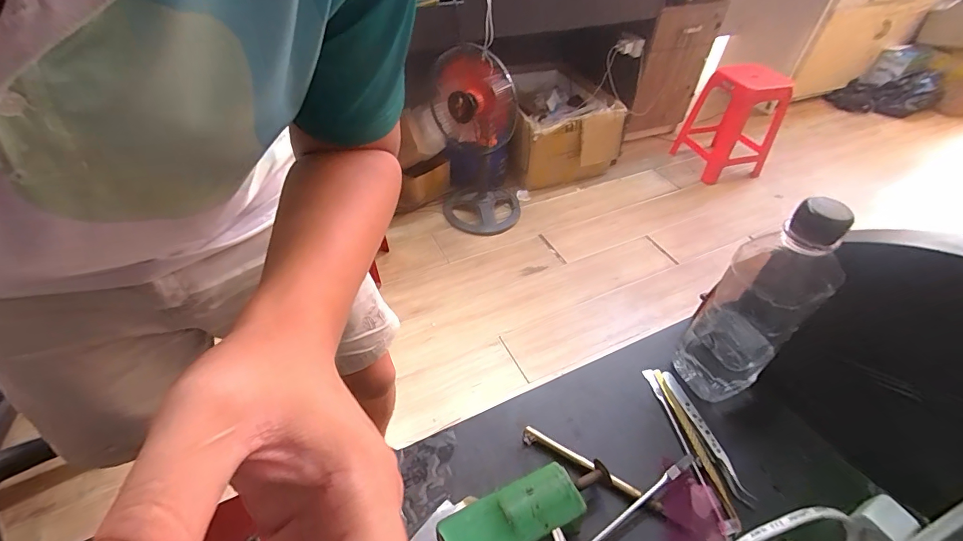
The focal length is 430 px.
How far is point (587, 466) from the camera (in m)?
0.333
